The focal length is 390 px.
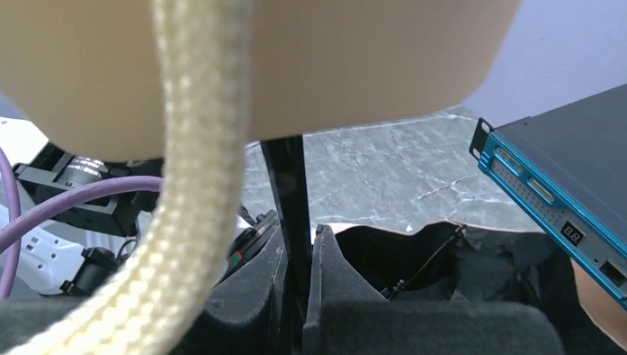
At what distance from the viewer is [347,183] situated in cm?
73.7

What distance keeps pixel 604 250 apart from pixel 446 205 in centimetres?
40.9

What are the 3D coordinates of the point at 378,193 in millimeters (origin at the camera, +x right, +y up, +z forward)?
(119, -29, 711)

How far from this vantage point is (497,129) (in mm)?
330

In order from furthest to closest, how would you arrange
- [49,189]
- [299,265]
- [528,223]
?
1. [528,223]
2. [49,189]
3. [299,265]

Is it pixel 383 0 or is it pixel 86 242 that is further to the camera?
pixel 86 242

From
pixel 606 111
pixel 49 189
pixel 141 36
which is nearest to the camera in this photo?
pixel 141 36

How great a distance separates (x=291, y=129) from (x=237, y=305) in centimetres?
3.4

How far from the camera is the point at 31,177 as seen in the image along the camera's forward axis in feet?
0.946

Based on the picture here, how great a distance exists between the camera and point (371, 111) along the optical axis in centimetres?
6.2

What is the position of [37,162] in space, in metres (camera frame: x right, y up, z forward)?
(-0.208, 0.011, 0.296)

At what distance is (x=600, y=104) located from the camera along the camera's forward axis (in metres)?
0.344

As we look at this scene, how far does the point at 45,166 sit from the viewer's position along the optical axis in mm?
298

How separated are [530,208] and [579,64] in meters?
0.360

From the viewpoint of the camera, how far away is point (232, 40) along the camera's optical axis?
0.048 metres

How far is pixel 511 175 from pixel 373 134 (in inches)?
19.51

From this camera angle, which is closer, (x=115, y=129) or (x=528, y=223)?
(x=115, y=129)

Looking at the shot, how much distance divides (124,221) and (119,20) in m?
0.285

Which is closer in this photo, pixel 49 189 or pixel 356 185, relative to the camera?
pixel 49 189

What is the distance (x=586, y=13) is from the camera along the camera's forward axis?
51.1 centimetres

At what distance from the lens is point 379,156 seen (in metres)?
0.772

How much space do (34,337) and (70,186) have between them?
11.77 inches

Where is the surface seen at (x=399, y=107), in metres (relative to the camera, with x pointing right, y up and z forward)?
(0.014, 0.011, 0.062)
